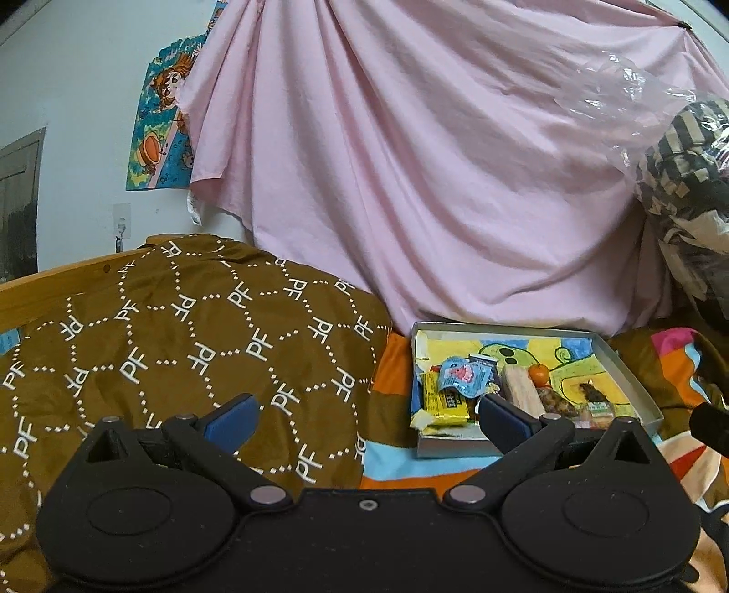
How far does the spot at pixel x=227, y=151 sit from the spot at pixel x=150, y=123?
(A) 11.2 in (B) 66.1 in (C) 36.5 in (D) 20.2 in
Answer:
A
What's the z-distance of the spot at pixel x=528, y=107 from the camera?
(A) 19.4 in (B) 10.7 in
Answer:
A
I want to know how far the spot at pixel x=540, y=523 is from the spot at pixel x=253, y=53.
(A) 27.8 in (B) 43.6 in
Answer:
A
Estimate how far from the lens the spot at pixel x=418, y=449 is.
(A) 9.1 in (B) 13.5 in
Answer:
B
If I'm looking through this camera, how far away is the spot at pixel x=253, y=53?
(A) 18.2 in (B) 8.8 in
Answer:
A
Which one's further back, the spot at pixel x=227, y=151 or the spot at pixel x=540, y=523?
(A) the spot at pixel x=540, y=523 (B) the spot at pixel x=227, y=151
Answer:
B
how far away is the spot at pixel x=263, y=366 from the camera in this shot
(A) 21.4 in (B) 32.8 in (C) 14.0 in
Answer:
C
